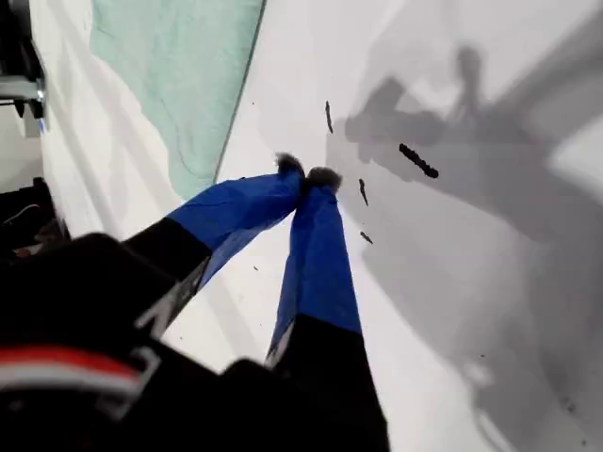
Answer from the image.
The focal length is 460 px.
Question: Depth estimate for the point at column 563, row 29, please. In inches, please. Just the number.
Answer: 4.7

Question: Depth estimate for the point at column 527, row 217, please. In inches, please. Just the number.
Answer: 5.4

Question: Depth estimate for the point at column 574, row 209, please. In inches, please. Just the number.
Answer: 5.0

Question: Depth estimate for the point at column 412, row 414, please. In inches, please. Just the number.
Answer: 7.6

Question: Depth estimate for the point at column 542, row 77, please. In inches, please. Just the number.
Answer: 4.9

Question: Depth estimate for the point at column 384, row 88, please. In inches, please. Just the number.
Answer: 6.5

